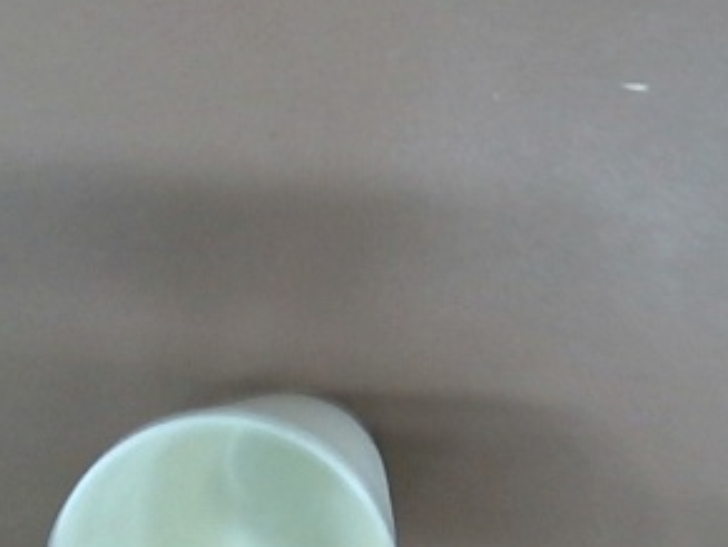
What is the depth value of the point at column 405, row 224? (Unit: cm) Estimated at 28.0 centimetres.
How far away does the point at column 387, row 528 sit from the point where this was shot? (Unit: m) Estimated at 0.222 metres.
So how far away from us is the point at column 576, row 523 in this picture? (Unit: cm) Depth: 28.0 centimetres.
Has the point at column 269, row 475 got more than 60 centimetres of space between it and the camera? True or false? False.
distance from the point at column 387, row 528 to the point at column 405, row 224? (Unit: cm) About 9.3 centimetres.
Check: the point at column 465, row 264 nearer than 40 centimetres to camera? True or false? True.
